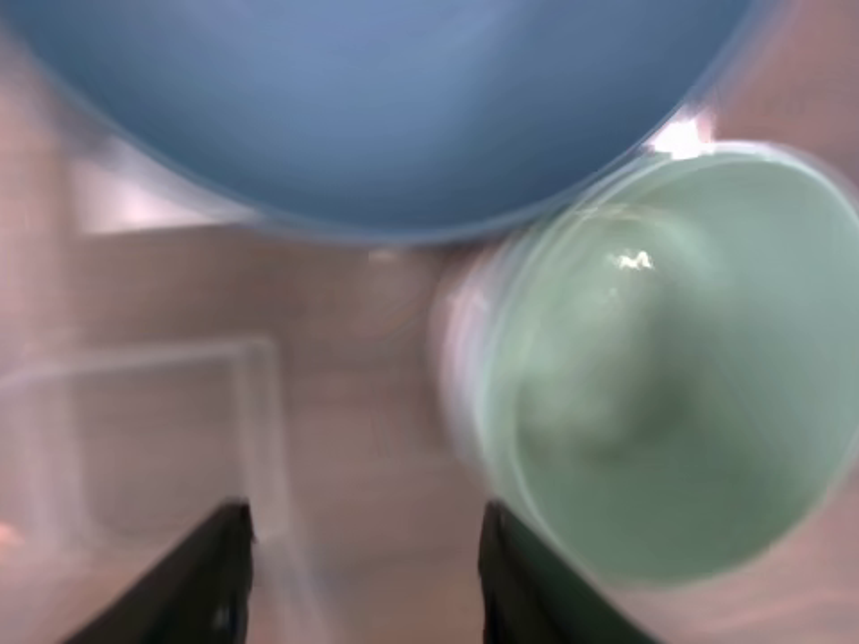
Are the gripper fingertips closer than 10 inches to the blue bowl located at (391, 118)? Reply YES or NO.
YES

